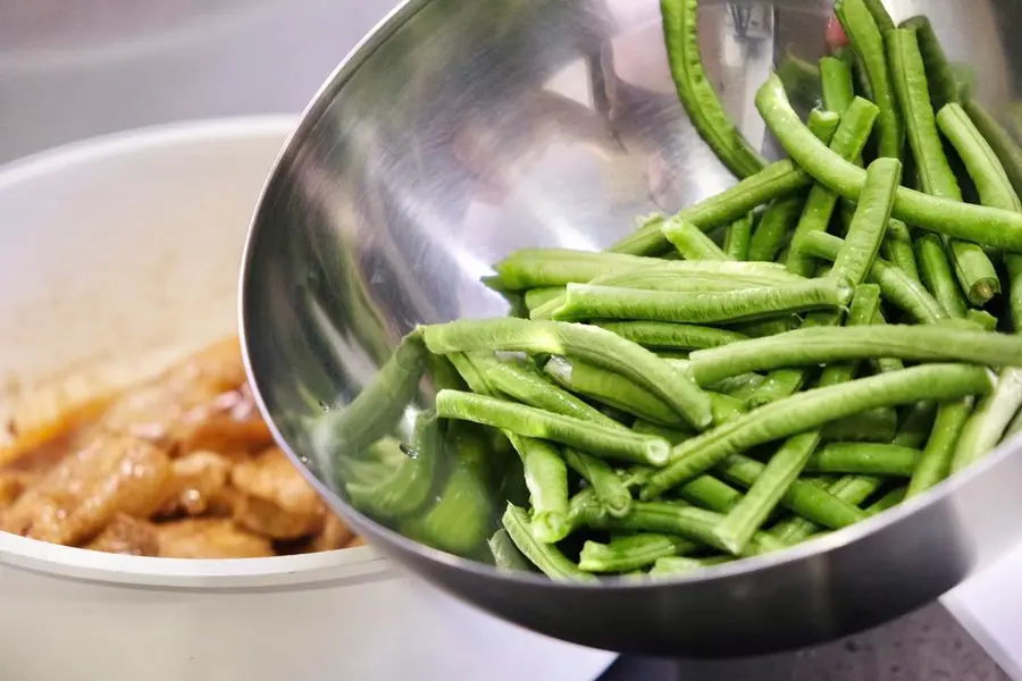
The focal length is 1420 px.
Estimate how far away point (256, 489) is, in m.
0.38
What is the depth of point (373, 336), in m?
0.33
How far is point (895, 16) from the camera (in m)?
0.33
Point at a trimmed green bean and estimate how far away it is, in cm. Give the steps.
Pixel: (815, 415)
Edges: (645, 487), (982, 368)
Apparent size = √((982 - 645)² + (487 - 368)²) = 357 px
True size ≈ 7.0 cm
Depth = focal length · true size / apparent size = 1420 · 7.0 / 357 = 27.8 cm
